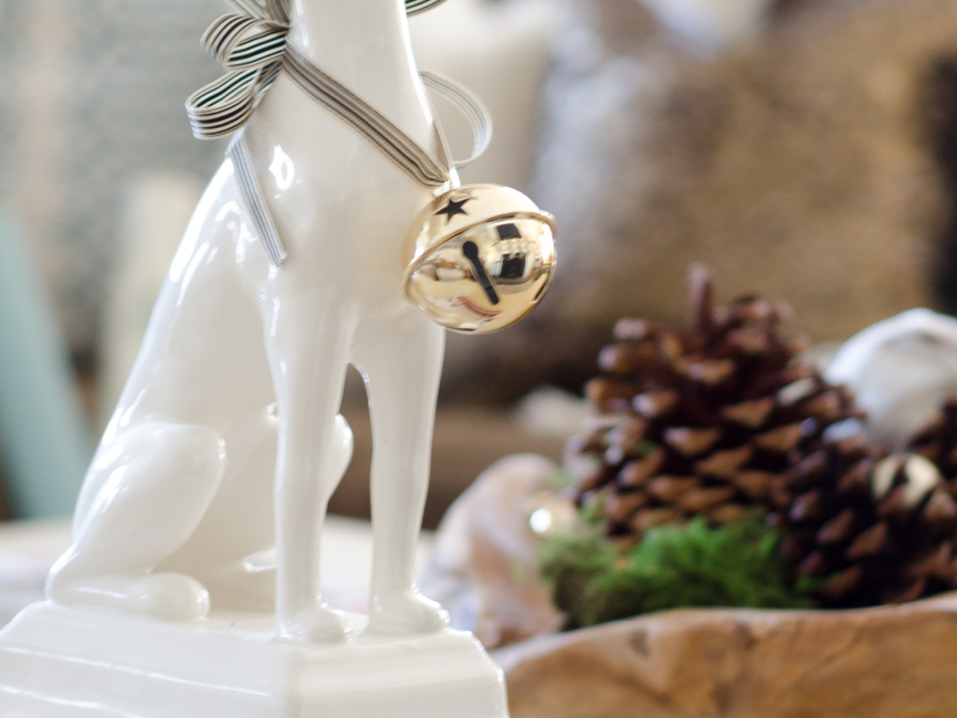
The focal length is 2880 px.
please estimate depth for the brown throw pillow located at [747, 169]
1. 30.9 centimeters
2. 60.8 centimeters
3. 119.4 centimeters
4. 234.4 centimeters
4.
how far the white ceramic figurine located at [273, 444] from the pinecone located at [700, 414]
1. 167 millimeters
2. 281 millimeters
2.
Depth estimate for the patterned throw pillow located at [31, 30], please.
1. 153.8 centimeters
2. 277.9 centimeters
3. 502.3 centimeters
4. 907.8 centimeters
2.
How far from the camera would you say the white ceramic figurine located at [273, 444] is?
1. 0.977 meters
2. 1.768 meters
1.
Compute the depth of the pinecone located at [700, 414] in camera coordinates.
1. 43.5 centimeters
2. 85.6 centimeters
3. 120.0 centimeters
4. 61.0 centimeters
3.
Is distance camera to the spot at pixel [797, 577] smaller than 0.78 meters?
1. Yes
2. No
2.
